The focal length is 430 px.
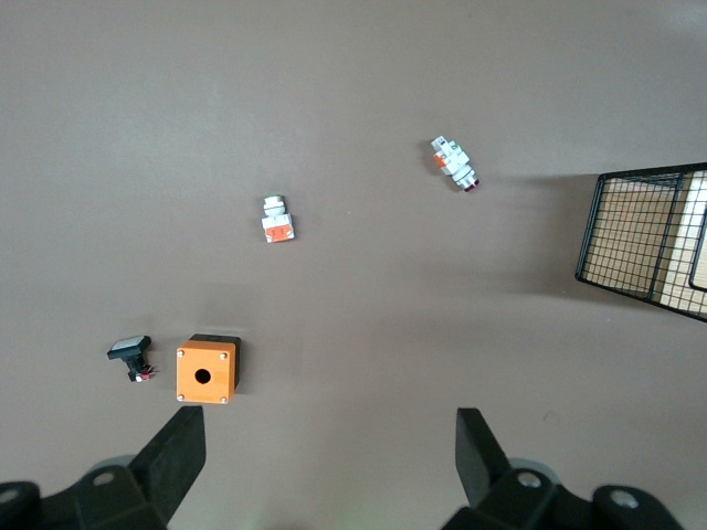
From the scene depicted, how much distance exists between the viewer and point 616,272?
1.826 ft

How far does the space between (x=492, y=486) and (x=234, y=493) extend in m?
0.68

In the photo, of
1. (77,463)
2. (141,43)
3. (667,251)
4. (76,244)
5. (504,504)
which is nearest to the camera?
(504,504)

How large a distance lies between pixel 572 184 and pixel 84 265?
71.7 centimetres

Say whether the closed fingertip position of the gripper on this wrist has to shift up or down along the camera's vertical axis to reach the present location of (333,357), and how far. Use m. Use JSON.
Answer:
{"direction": "down", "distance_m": 0.070}

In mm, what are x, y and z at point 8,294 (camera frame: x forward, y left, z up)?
(618, 508, -36)

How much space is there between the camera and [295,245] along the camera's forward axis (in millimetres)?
620

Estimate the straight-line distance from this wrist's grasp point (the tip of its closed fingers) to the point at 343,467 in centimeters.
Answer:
57.1

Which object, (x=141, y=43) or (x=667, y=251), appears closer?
(x=667, y=251)

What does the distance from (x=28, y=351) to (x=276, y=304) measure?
0.38m

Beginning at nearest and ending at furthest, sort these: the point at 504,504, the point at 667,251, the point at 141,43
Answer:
the point at 504,504, the point at 667,251, the point at 141,43

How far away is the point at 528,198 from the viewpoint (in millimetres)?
619

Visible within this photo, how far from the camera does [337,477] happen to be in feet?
2.23

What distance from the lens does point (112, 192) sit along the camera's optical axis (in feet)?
1.97

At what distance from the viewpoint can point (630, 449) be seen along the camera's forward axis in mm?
685

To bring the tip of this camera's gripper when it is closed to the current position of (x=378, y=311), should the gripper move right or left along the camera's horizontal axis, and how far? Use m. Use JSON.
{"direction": "right", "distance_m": 0.042}

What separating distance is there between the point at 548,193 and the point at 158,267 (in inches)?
22.68

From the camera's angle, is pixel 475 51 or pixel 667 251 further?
pixel 475 51

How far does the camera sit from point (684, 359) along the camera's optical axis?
2.175ft

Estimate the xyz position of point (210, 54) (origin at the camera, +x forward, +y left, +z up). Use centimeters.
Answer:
(57.6, 19.8, 29.2)

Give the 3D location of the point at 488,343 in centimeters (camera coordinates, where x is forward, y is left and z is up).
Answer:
(65.1, -20.1, -11.3)

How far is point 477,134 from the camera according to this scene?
0.60 meters

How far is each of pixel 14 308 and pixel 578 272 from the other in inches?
32.74

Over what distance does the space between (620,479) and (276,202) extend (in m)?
0.70

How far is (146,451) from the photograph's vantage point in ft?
0.39

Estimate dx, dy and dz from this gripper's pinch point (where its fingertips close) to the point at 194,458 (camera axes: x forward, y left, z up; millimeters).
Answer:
(-20, 44, -2)

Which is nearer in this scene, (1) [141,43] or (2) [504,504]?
(2) [504,504]
